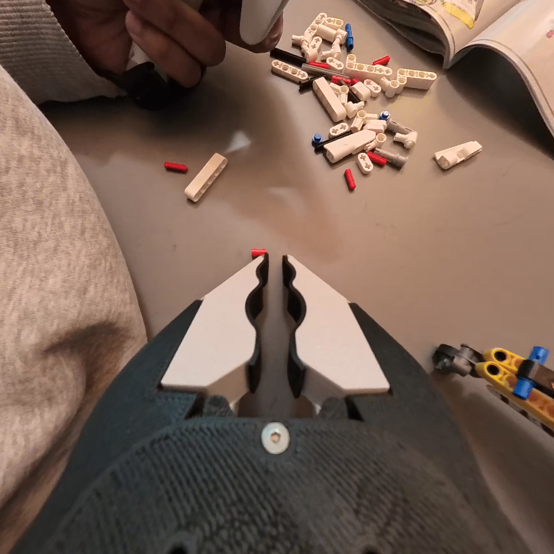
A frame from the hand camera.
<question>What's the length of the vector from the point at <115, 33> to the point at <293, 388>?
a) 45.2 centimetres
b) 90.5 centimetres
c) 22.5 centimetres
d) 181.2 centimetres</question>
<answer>c) 22.5 centimetres</answer>
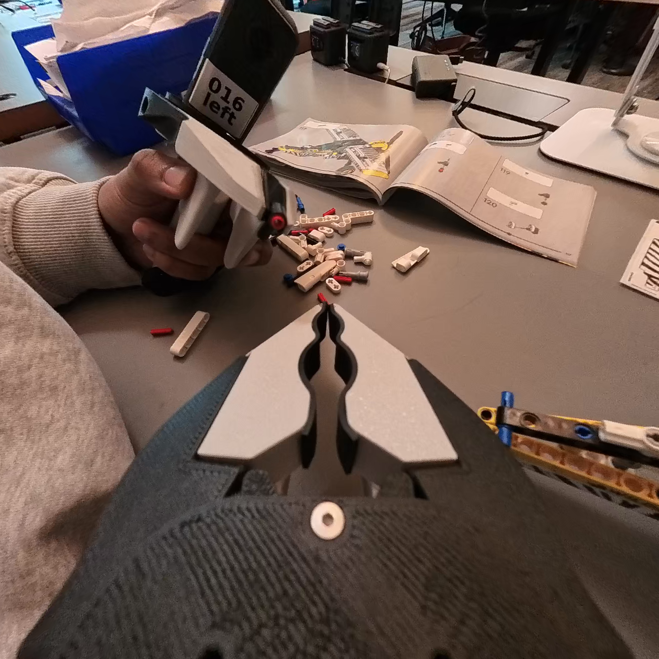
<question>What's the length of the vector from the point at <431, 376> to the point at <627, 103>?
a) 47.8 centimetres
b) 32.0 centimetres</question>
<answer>a) 47.8 centimetres</answer>
